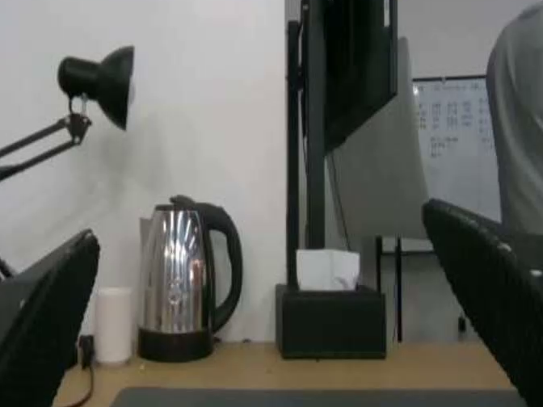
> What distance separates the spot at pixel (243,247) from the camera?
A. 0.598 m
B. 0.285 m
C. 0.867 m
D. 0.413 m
C
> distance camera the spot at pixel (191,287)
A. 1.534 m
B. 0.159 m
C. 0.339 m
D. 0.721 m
D
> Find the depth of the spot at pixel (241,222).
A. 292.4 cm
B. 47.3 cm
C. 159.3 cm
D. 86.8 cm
D
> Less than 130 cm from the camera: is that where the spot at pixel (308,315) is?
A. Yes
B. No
A
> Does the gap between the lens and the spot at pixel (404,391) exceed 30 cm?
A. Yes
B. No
A
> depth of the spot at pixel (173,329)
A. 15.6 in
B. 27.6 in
B
